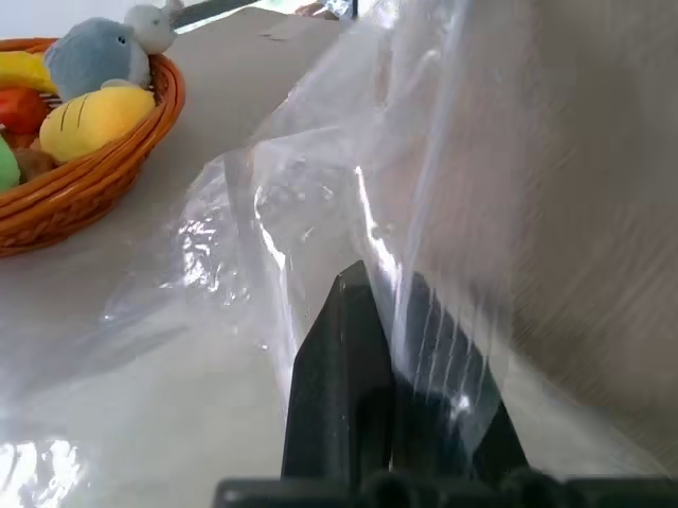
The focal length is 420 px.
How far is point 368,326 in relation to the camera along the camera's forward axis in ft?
0.22

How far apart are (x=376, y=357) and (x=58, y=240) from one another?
0.28 metres

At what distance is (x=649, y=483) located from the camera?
0.157ft

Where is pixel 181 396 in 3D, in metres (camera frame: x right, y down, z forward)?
(-0.073, 0.066, 0.193)

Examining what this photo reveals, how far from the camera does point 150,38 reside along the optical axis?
12.88 inches

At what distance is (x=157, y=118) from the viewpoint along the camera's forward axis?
0.28 m

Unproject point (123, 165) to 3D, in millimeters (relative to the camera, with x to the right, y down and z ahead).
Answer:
(-130, -54, 252)

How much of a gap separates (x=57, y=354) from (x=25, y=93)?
26.2 centimetres

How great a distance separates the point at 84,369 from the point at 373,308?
7.77 inches

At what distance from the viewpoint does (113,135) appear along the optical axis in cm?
26.8

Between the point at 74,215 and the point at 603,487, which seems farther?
the point at 74,215

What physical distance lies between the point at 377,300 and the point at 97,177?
227 millimetres

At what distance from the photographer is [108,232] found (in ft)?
0.91

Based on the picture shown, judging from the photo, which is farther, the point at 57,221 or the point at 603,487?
the point at 57,221

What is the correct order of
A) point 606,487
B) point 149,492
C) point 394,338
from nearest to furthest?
point 606,487
point 394,338
point 149,492

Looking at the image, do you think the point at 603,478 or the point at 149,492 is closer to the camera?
the point at 603,478

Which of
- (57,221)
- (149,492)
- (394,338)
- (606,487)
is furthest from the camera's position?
(57,221)

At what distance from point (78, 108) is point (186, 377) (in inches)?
7.86

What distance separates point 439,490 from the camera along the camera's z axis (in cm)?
5.1

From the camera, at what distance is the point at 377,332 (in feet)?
0.22

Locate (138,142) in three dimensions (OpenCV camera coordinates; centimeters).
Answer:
(-12.4, -7.0, 25.8)

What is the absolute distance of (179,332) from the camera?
0.21 meters

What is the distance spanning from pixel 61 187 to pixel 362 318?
223mm
